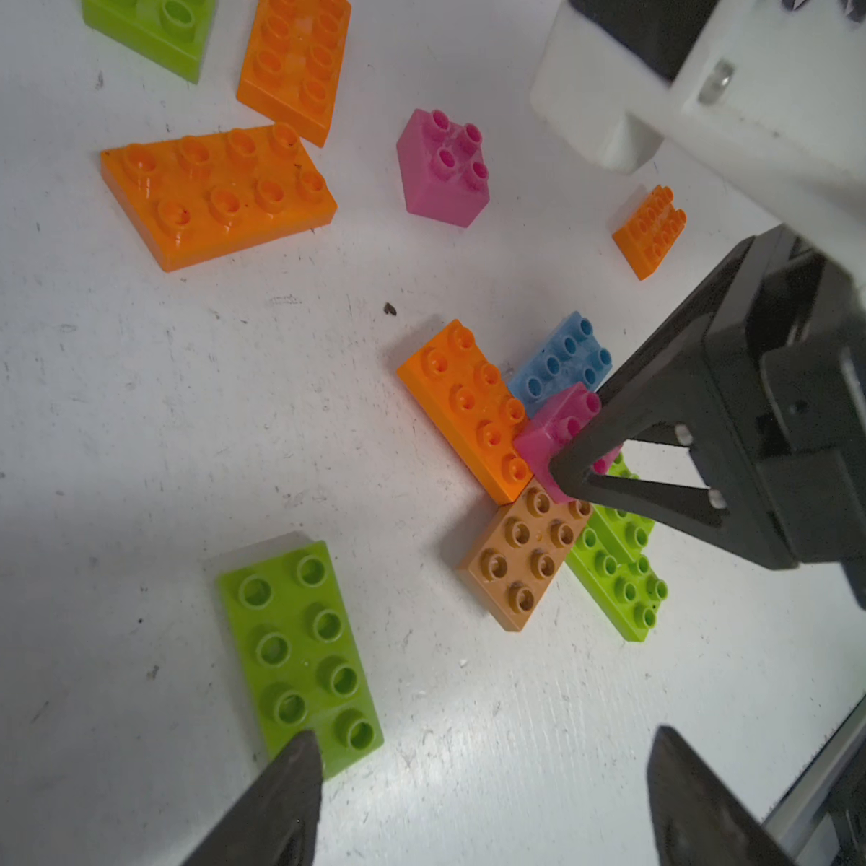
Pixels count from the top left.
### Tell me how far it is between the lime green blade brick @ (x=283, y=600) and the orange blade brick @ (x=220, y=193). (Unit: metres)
~0.121 metres.

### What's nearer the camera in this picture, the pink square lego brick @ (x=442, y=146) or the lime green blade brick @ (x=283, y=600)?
The lime green blade brick.

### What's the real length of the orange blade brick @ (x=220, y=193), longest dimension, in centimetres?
~6.4 centimetres.

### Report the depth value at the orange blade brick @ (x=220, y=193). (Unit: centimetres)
~15.3 centimetres.

